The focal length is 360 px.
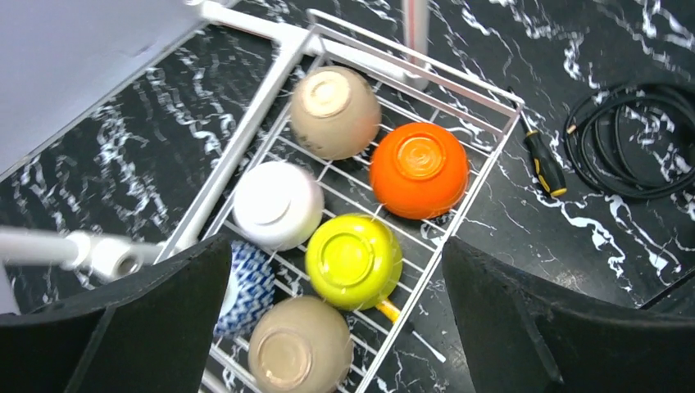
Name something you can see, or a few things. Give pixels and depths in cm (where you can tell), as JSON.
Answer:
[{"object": "tan bowl", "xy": [334, 110], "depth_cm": 39.3}, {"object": "white wire dish rack", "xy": [459, 75]}, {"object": "white bowl", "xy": [278, 205], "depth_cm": 39.2}, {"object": "orange bowl", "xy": [420, 168], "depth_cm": 36.9}, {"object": "yellow-green bowl", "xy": [355, 260], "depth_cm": 36.6}]

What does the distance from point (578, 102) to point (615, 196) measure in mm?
127

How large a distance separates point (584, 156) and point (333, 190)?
12.35 inches

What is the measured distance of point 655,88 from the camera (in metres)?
0.43

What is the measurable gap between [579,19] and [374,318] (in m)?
0.48

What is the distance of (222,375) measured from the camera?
0.46 m

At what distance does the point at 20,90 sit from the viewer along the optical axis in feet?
1.77

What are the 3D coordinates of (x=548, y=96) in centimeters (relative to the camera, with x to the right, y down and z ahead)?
(27.3, -13.6, 46.1)

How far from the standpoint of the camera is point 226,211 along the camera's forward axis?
1.650ft

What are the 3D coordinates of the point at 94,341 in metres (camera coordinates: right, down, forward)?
(-0.047, 0.027, 0.066)

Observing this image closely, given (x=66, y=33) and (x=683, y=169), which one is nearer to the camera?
(x=683, y=169)

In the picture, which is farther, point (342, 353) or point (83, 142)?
point (83, 142)

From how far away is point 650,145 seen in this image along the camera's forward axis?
424 millimetres

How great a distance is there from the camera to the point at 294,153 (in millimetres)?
512

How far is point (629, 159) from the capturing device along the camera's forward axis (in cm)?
42.5

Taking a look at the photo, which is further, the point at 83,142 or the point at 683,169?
the point at 83,142

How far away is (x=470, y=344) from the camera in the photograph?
11.7cm

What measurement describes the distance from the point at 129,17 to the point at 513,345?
0.67 metres
